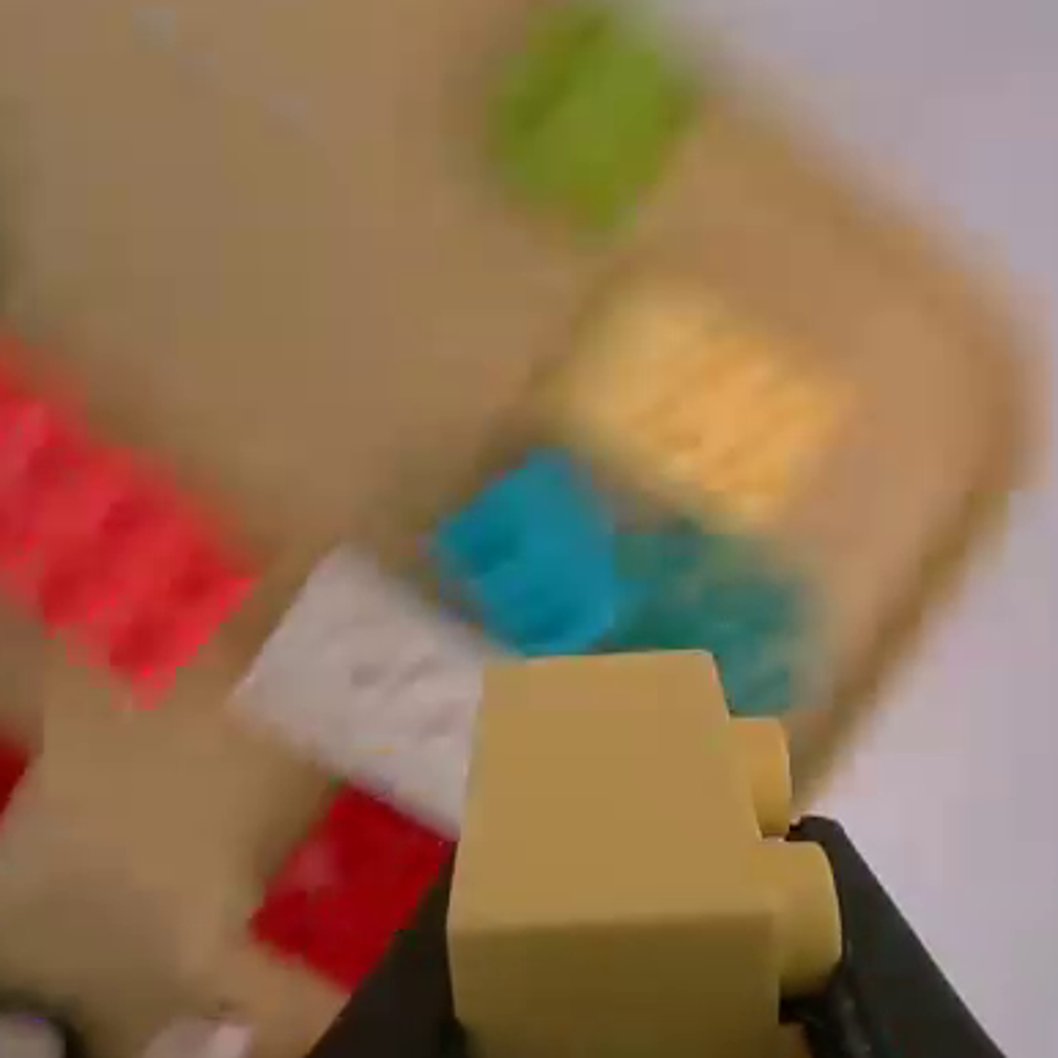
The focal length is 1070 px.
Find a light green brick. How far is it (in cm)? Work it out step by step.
Pixel: (590, 108)
Opposite edges: (535, 201), (646, 12)
Apparent span = √((646 − 535)² + (201 − 12)²) = 219 px
Real span ≈ 4.0 cm
Distance from the camera = focal length × real span ÷ apparent span = 1070 × 4.0 ÷ 219 = 19.5 cm
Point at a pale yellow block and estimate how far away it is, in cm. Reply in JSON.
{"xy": [620, 889], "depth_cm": 6.3}
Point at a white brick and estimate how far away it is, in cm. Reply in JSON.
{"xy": [371, 686], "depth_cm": 18.9}
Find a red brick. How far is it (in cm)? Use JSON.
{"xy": [61, 519], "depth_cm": 18.1}
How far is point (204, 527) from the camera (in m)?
0.188
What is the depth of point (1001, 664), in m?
0.225
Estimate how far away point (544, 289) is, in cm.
20.3
